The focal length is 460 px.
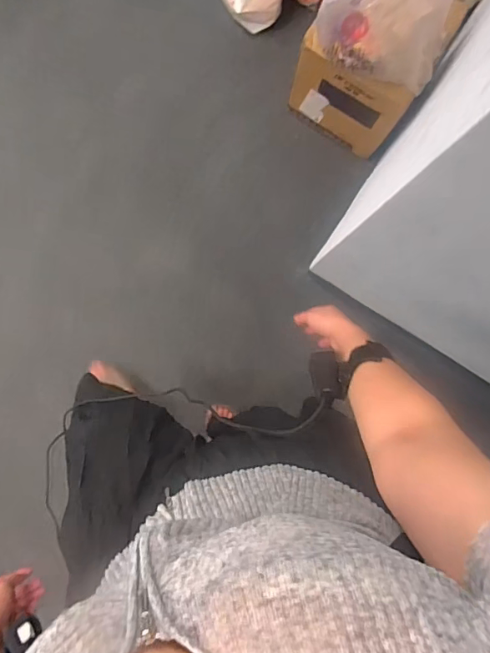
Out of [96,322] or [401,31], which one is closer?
[401,31]

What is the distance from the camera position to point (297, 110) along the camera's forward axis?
1.397 metres

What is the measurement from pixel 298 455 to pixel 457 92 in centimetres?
99.2

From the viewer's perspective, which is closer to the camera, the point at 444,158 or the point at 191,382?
the point at 444,158

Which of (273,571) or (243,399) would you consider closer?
(273,571)

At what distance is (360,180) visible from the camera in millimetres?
1371

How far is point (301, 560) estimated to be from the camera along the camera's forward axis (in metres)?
0.237

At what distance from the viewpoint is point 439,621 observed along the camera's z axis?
20.7 centimetres

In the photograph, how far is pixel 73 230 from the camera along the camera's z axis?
146.2 centimetres

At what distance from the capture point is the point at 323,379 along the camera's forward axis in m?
0.558

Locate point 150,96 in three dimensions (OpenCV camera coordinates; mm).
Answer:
(-306, -749, 1462)

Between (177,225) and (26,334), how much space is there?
593 millimetres

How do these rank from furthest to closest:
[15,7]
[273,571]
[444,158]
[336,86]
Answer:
[15,7] → [336,86] → [444,158] → [273,571]

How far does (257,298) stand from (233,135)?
0.524 meters

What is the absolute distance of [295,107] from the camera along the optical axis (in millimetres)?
1382

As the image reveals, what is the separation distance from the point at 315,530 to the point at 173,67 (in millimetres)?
1539

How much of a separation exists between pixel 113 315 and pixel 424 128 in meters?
1.017

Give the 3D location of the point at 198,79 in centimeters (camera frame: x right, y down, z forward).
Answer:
(-14.9, -79.3, 144.1)

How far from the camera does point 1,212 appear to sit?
1473 millimetres

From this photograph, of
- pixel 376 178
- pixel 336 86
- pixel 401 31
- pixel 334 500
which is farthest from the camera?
pixel 376 178

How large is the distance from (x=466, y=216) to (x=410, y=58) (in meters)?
0.556

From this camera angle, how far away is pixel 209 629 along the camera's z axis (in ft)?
0.747

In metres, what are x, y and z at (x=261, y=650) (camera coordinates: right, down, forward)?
(0.007, 0.142, 0.211)
